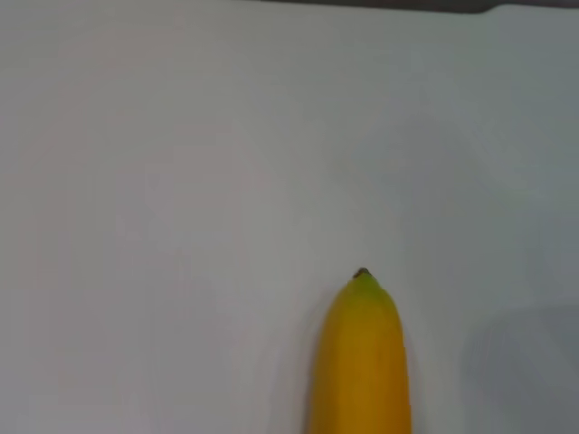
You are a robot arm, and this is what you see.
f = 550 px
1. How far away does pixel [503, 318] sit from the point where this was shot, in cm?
28.0 cm
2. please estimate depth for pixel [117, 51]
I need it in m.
0.377 m
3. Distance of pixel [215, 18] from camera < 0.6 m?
yes
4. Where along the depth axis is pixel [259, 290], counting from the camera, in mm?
264 mm
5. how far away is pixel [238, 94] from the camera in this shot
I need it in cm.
36.8 cm
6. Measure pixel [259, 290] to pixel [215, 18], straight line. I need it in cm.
25.4 cm
